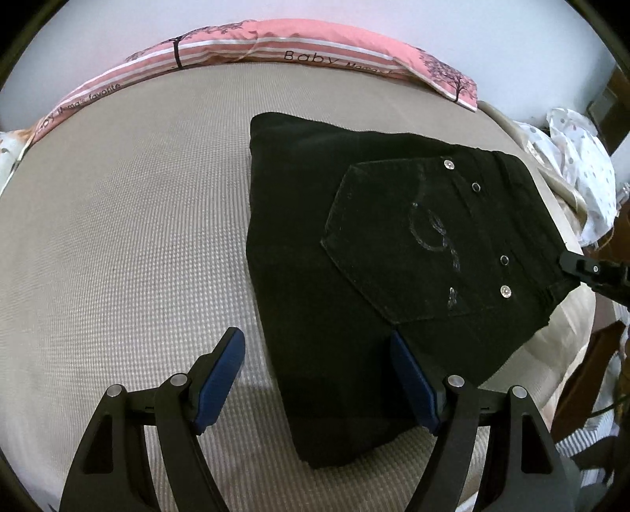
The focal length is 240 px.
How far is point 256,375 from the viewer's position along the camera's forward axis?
0.421 ft

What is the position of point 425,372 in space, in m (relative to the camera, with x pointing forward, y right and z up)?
(0.075, 0.039, -0.038)

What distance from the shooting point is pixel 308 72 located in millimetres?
307

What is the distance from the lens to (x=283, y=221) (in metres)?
0.144

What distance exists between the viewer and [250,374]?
128mm

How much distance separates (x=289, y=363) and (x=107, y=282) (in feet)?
0.474

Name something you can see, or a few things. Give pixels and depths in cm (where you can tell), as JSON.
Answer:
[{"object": "beige waffle-textured mat", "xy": [118, 236], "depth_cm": 14.6}, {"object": "pink striped pillow", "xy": [315, 43]}]

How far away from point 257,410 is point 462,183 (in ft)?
0.703

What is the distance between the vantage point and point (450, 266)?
0.451ft

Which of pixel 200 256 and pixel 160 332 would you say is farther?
pixel 200 256

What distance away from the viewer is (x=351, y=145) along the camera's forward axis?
0.168 m

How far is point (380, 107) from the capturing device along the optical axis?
0.287 meters

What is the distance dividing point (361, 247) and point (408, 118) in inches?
10.93

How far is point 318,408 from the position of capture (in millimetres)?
106

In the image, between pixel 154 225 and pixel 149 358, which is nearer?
pixel 149 358

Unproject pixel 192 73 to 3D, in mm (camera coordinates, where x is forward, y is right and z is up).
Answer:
(266, -201, 315)

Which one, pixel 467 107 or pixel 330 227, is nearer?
pixel 330 227

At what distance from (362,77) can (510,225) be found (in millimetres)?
362
